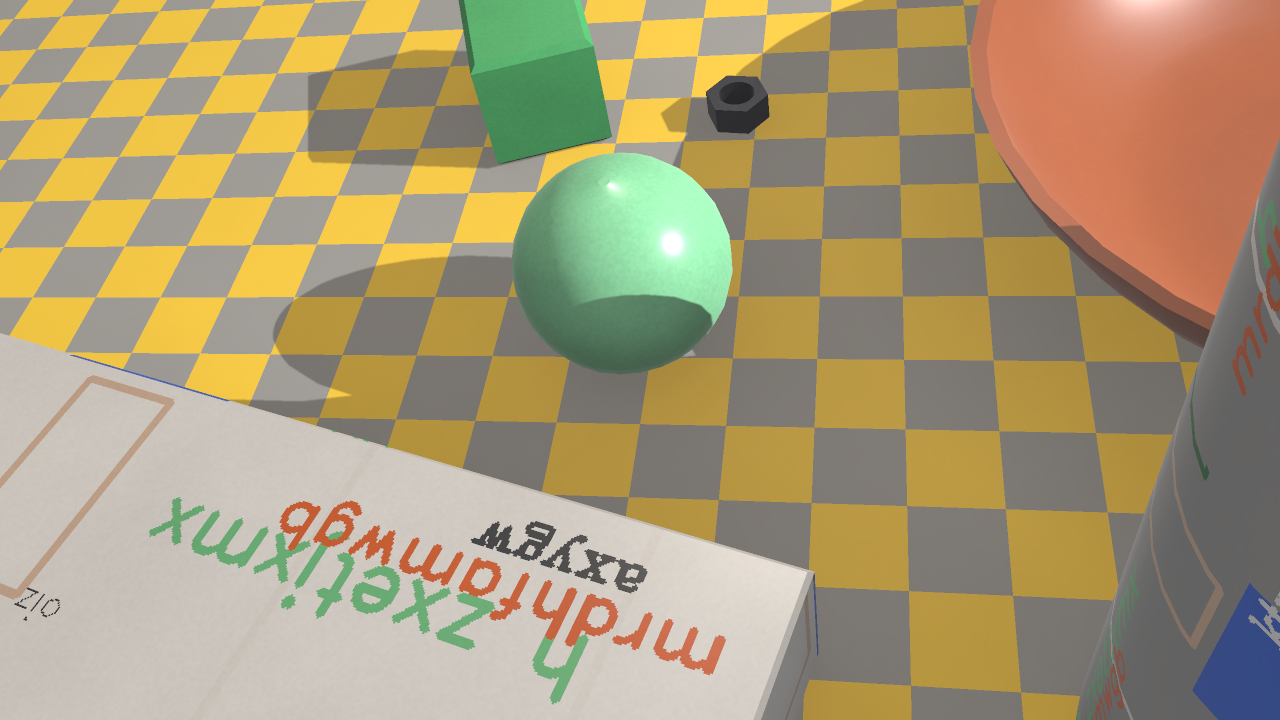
**Question:** Tell me which of the spot at [391, 575] and the block @ [534, 75] is more distant from the lens.
**Answer:** The block @ [534, 75].

**Question:** Give me the direct distance from the spot at [567, 303] to the block @ [534, 75]. Report lengths in centimetres. A rough figure will do.
**Answer:** 8 cm.

**Question:** Need the farther of the nut @ [737, 104] and the ball @ [621, 263] from the camera.
**Answer:** The nut.

**Question:** Do you think the spot at [1272, 613] or the spot at [1175, 406] is closer to the camera?
**Answer:** The spot at [1272, 613].

